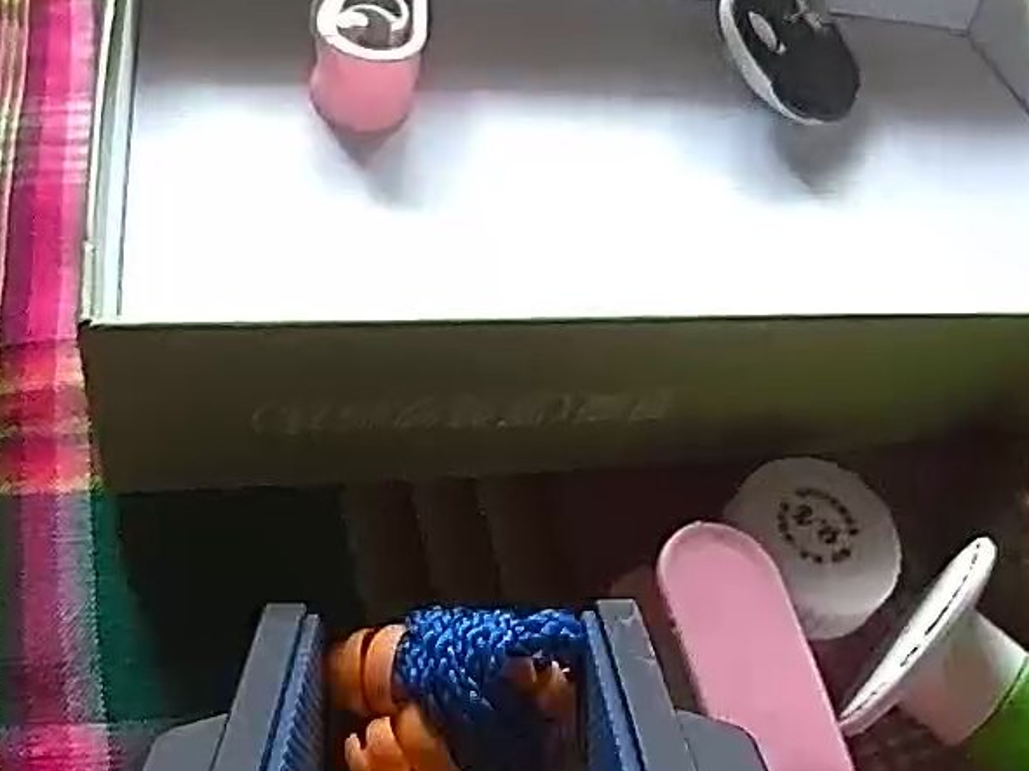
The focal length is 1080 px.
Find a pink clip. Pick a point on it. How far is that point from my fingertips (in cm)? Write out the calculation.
Where the fingertips would meet: at (445, 641), depth ≈ 13.1 cm
Pink clip: at (364, 30), depth ≈ 21.1 cm
Ahead = object depth - fingertip depth = 21.1 - 13.1 = 8.0 cm
Right of the fingertips ≈ -1.7 cm
Down from the fingertips ≈ -10.2 cm
Distance = sqrt(ahead^2 + right^2 + down^2) = sqrt(8.0^2 + (-1.7)^2 + (-10.2)^2) = 13.1 cm
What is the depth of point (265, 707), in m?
0.098
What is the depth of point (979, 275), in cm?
21.3
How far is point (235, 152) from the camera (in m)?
0.198
